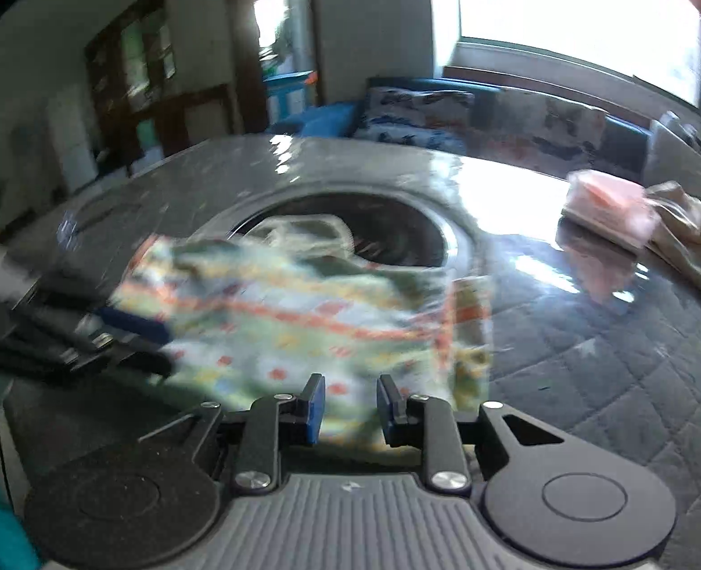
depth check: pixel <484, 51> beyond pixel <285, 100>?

no

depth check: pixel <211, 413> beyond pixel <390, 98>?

no

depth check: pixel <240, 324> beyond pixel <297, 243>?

no

